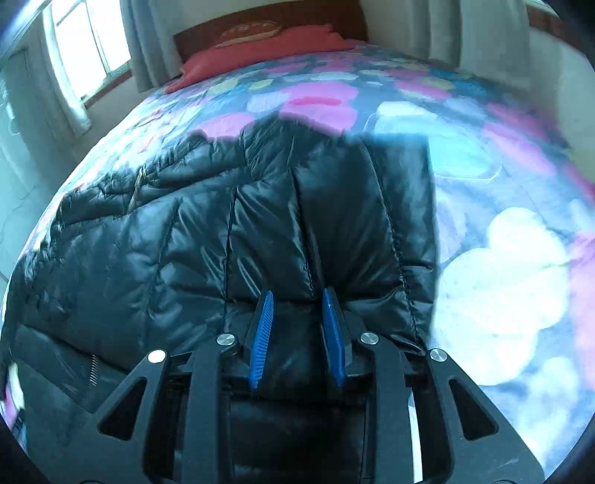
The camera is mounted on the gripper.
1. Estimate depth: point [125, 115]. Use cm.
124.2cm.
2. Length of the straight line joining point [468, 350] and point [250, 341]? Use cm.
11.6cm.
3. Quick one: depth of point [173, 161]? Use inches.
8.0in.
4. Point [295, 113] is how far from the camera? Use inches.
11.5in.
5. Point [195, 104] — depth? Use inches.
19.0in.
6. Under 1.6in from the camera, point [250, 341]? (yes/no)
No.
